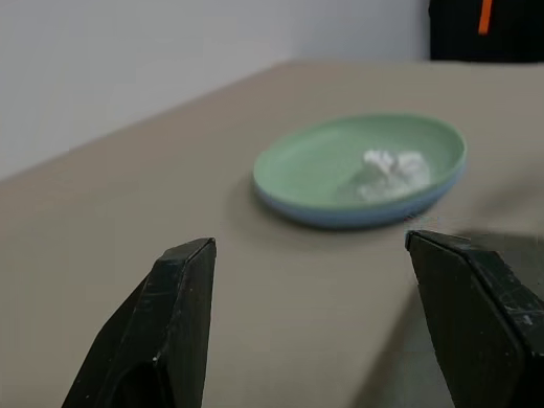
Query: Is the spot at pixel (452, 174) less than 200 millimetres from the camera? Reply YES or NO.
Result: NO
Query: Please report the distance between the lens and the spot at pixel (307, 233).
Result: Around 329 millimetres.
Query: What's the camera's distance to the spot at pixel (140, 348)?
Result: Maybe 61 millimetres.
Query: I need to know: is the spot at pixel (180, 326) nearer the camera than the spot at pixel (218, 211) is? Reply YES or NO.
Result: YES
Query: Estimate the true distance between the spot at pixel (454, 385) and the spot at pixel (140, 348).
Result: My estimate is 60 millimetres.
